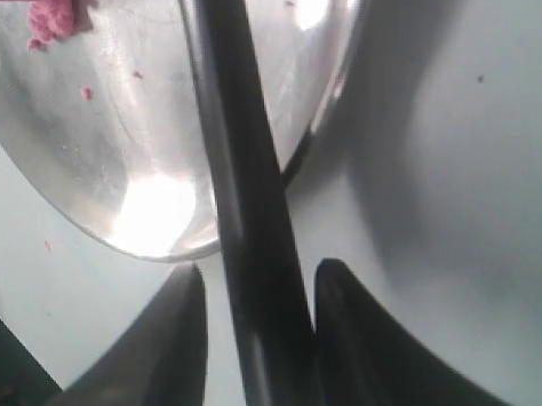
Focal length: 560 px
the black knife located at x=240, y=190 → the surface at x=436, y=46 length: 4.7 centimetres
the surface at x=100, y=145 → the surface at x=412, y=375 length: 16.8 centimetres
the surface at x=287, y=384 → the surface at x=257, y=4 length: 8.8 centimetres
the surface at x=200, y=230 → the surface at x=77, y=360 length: 21.0 centimetres
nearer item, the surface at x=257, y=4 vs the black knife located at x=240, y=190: The black knife located at x=240, y=190
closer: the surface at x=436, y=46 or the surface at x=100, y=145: The surface at x=436, y=46
